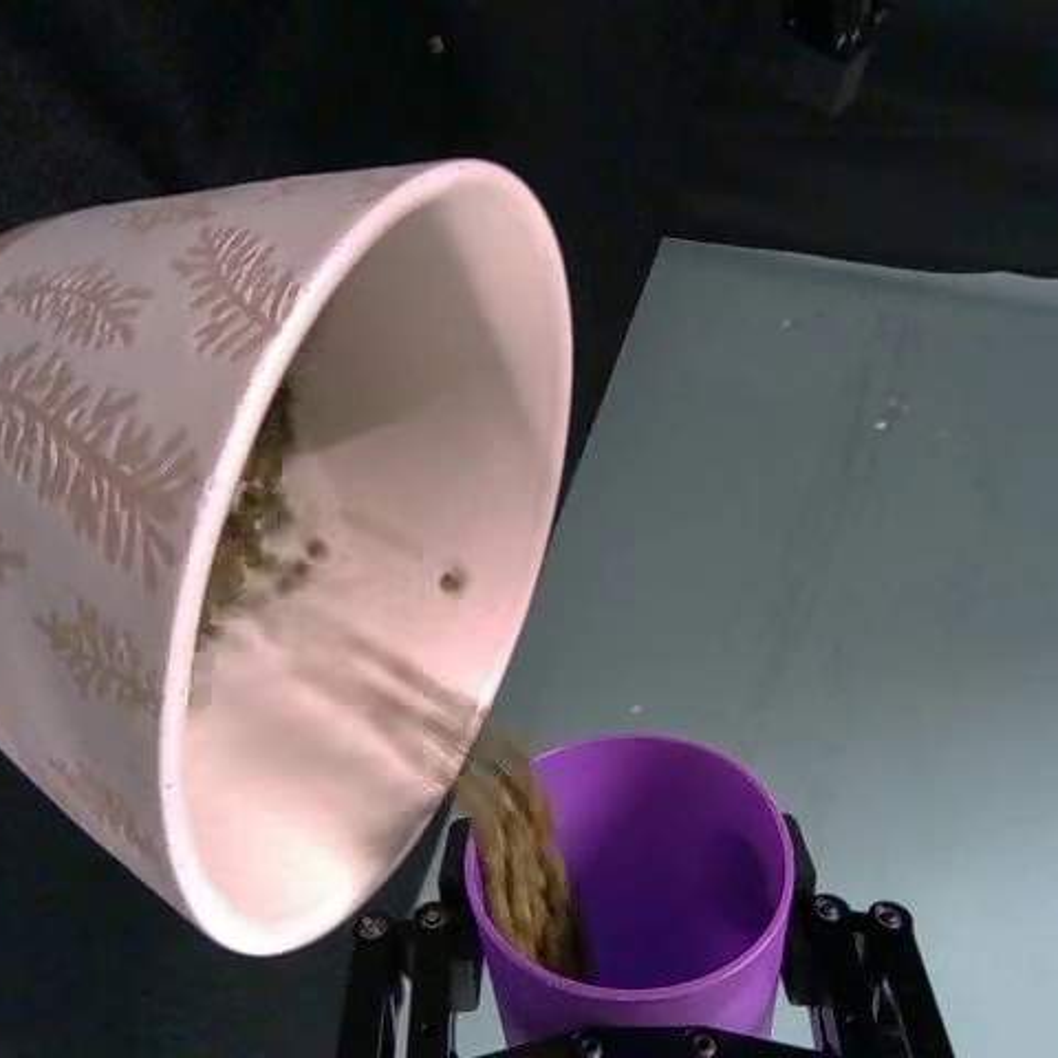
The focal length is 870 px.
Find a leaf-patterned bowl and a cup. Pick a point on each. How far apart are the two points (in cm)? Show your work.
Leaf-patterned bowl: at (366, 554), depth ≈ 20.3 cm
Cup: at (631, 880), depth ≈ 16.0 cm
Difference across the image ≈ 8.3 cm
Depth difference = 20.3 - 16.0 = 4.3 cm
Straight-line distance = √(difference across the image² + depth difference²) = √(8.3² + 4.3²) = 9.3 cm
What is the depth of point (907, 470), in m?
0.758
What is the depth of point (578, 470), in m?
0.808
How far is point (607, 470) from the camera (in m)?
0.804
